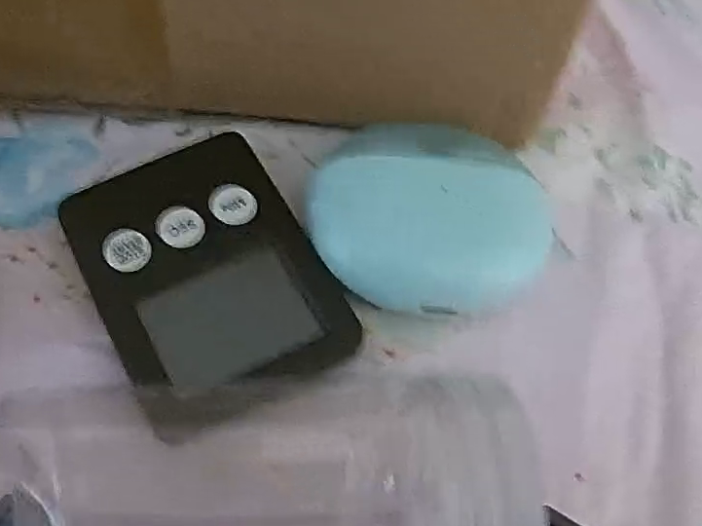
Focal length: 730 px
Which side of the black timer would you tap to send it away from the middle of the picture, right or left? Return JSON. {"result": "right"}
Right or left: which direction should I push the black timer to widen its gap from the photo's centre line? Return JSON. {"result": "left"}
